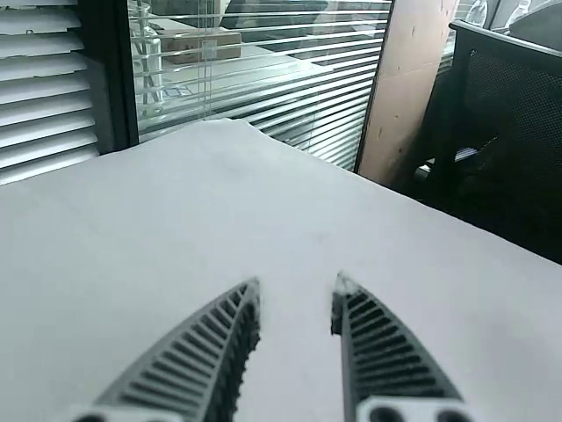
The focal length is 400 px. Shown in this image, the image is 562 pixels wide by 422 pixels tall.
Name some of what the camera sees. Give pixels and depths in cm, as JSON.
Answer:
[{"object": "dark chair", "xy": [509, 132], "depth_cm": 61.0}]

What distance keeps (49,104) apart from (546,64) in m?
0.62

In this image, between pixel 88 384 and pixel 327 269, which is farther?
pixel 327 269

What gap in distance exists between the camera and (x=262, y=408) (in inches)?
9.45

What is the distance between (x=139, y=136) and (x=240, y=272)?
0.841ft

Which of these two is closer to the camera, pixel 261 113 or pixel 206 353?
pixel 206 353

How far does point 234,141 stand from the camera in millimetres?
495

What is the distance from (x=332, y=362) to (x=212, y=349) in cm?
19.3

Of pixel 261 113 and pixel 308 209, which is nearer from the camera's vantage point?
pixel 308 209

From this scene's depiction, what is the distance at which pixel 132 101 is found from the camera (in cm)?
44.4

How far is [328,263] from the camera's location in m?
0.35

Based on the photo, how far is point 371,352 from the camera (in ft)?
0.33

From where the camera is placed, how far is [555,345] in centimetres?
31.0

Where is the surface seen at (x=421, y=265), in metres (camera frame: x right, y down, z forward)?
(0.135, 0.054, 0.362)

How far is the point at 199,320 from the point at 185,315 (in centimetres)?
18.6

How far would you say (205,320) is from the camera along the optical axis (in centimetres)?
10.9

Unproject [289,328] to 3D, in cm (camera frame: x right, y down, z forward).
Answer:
(1.2, 8.8, 28.8)

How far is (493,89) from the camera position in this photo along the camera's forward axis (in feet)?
1.97
